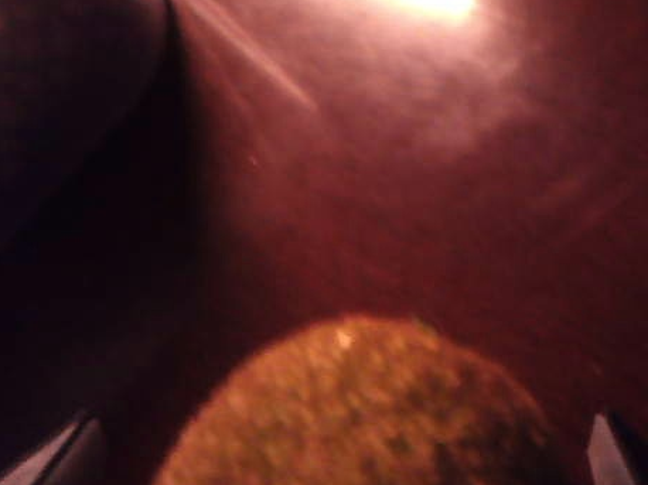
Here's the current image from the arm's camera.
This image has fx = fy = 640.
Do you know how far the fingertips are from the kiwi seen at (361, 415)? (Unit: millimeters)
25 mm
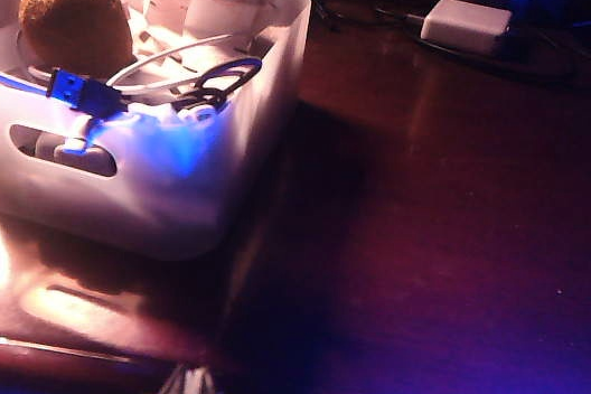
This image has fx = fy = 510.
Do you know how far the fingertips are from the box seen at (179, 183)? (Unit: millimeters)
149 mm
